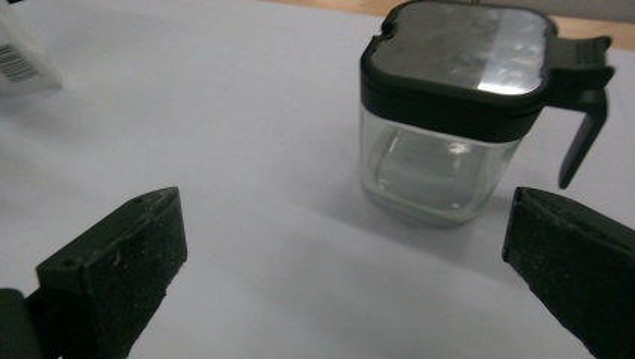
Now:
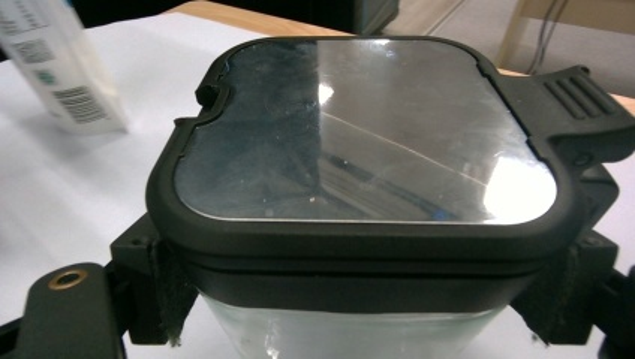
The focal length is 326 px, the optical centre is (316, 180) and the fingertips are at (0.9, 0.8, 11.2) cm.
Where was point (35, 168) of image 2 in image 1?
out of view
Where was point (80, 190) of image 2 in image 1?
[39, 141]
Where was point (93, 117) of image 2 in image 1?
[25, 75]
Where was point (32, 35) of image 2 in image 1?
out of view
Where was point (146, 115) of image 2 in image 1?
[79, 72]
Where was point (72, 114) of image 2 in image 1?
[6, 73]
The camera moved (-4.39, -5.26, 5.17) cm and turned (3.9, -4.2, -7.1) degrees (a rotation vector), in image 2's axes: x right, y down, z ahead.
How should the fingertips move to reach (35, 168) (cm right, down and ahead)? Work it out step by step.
In image 1: out of view, so can't triangulate
Depth by eye ≈ 25.3 cm
Right of the camera ≈ -22.1 cm
Down from the camera ≈ -0.9 cm
From the fingertips = (right, down, depth) - fingertips = (-22.1, -0.9, 25.3) - (0.9, 0.8, 11.2) = (-23.0, -1.7, 14.1) cm
Would closing now pinch that exact spot? no
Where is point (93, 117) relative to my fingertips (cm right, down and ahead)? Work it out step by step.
In image 1: (25, 75)
Lens distortion: small
With the camera's turn undone = (25, 75) rotated by (-3.9, 4.2, 7.1) degrees = (83, 73)
Shift in y = 73 - 117 = -44 px
Pixels from centre = 73 - 180 = -107 px
Depth = (focal length × move down - pixels from centre × move ahead) / shift = (326 × (-5.26) - (-107) × 5.17) / (-44) = (-1714.76 - (-553.19)) / (-44) = -1161.57 / (-44) = 26.4 cm
Right of the camera ≈ -18.2 cm
Down from the camera ≈ -5.2 cm
From the fingertips = (right, down, depth) - fingertips = (-18.2, -5.2, 26.4) - (0.9, 0.8, 11.2) = (-19.1, -6.0, 15.2) cm
Would closing now pinch that exact spot? no
